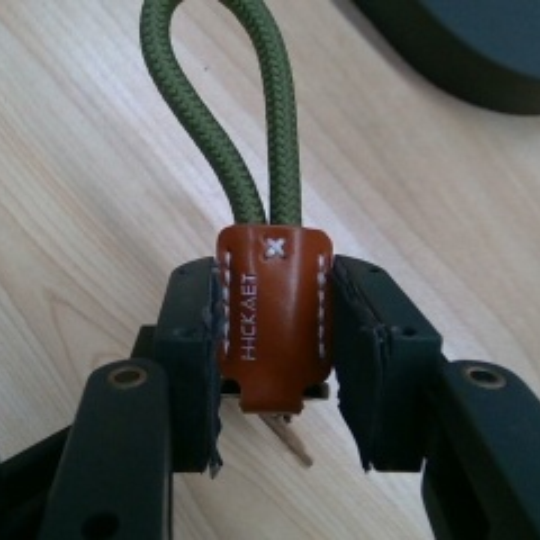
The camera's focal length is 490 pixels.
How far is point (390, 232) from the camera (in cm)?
20.7
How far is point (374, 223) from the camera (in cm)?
20.7
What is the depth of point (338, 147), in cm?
21.0
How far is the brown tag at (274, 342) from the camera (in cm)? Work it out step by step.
Real span: about 3.7 cm
Edges: (274, 226), (274, 412)
Span in pixels = 412 - 226 = 186 px
Depth = focal length * real span / span in pixels = 490 * 3.7 / 186 = 9.7 cm
